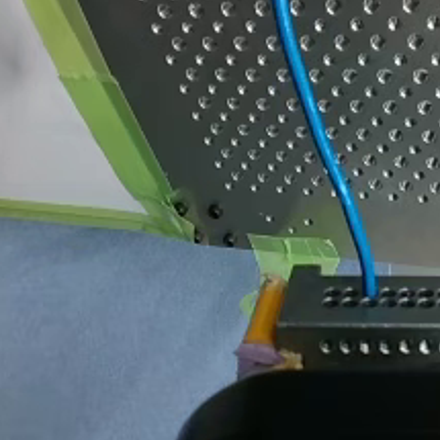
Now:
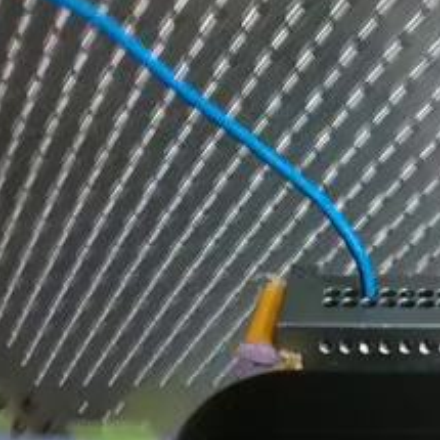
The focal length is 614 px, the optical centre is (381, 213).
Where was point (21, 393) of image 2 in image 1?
[207, 202]
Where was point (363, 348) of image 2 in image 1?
moved
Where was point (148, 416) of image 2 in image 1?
[334, 235]
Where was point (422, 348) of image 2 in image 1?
moved
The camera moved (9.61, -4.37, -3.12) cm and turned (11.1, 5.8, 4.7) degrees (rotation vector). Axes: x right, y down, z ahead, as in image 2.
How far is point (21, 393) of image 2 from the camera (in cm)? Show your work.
In image 1: (207, 202)
Lens distortion: small
Corrected for the turn = (207, 202) rotated by (-11.1, -5.8, -4.7) degrees = (138, 342)
Shift in x = 138 - 21 = 117 px
Pixels from centre = 138 - 381 = -243 px
Depth = (focal length * move right - pixels from centre * move ahead) / shift = (614 * 9.61 - (-243) * (-3.12)) / 117 = (5900.54 - 758.16) / 117 = 5142.38 / 117 = 44.0 cm
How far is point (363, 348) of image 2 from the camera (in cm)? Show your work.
In image 1: it moved, so can't triangulate
Depth by eye: about 11.9 cm
